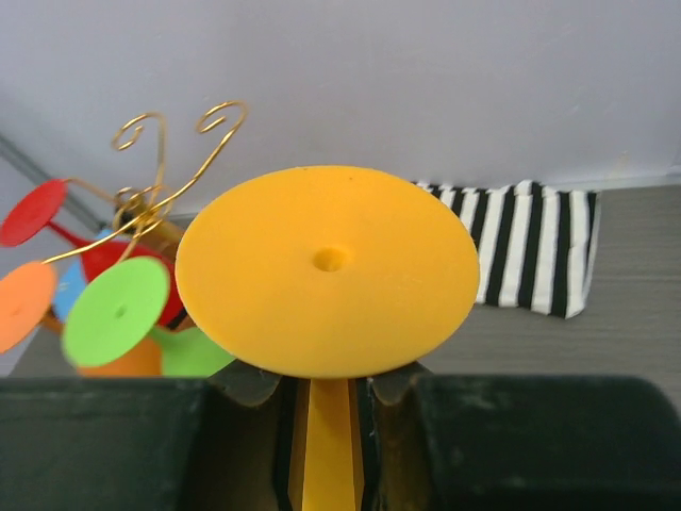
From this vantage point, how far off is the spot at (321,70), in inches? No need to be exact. 22
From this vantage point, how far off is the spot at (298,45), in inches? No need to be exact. 21
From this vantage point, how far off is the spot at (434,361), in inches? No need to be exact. 21
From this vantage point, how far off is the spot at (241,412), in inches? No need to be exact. 2
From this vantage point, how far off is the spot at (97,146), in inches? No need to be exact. 31
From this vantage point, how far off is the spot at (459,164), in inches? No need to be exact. 25
